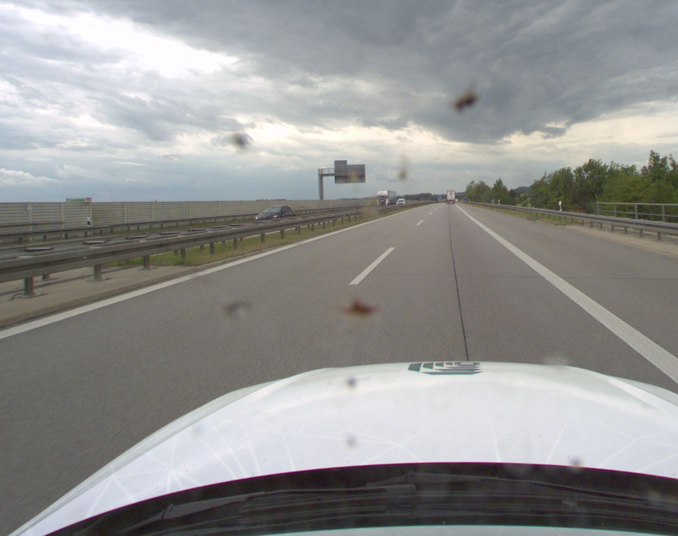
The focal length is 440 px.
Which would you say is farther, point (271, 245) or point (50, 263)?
point (271, 245)

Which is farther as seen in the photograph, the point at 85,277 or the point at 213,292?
the point at 85,277

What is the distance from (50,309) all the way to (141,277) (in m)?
2.19

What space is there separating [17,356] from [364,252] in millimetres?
8389

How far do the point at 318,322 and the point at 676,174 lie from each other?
29133 millimetres

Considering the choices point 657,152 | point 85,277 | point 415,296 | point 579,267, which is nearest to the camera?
point 415,296

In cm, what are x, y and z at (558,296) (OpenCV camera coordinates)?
(332, 47, 627)

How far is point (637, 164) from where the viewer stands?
81.9 ft

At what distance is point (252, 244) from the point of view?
15090 mm

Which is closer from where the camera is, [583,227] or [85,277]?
[85,277]

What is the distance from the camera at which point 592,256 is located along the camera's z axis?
33.5ft

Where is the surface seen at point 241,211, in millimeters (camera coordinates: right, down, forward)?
(-10447, -6531, 53236)

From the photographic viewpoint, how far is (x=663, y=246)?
430 inches

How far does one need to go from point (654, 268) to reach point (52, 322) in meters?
10.1

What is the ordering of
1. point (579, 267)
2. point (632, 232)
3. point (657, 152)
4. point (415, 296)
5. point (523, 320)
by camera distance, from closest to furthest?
point (523, 320) → point (415, 296) → point (579, 267) → point (632, 232) → point (657, 152)

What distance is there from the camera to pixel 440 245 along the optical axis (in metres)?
13.8

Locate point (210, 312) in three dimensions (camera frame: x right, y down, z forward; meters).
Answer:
(-1.65, 0.54, 6.73)

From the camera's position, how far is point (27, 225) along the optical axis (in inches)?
1107

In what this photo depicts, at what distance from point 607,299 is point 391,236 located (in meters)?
11.9

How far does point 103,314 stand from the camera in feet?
22.8

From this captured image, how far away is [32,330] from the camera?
6.37 meters

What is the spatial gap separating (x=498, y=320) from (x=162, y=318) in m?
4.33

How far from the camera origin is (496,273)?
8.38 meters
